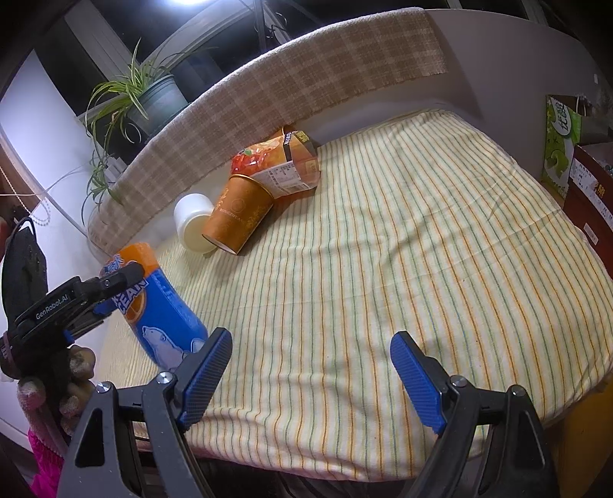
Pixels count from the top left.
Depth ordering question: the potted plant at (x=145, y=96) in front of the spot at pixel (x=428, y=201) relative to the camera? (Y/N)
N.
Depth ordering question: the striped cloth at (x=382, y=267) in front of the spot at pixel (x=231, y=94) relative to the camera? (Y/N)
Y.
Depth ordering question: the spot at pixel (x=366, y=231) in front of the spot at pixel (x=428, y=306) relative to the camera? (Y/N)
N.
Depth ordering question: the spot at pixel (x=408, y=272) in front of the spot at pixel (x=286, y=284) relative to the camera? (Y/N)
Y.
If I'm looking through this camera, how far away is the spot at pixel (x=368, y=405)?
Approximately 12.7 centimetres.
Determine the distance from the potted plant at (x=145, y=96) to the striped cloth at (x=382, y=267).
About 56.7 centimetres apart.
